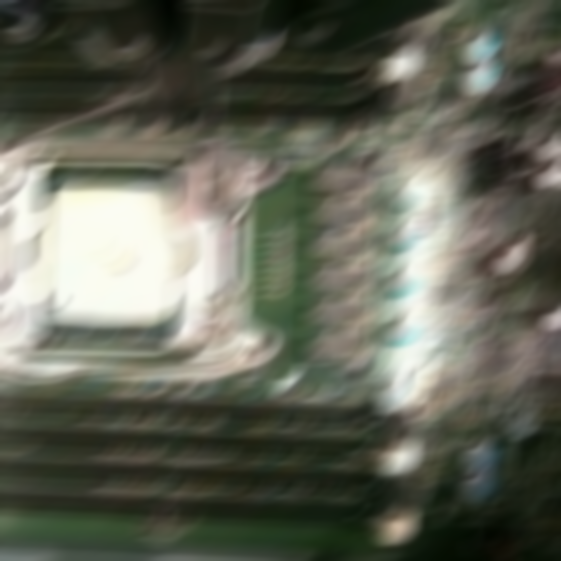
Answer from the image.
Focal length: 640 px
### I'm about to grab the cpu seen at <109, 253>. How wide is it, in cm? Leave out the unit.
4.4

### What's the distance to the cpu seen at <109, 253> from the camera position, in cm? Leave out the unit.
20.0

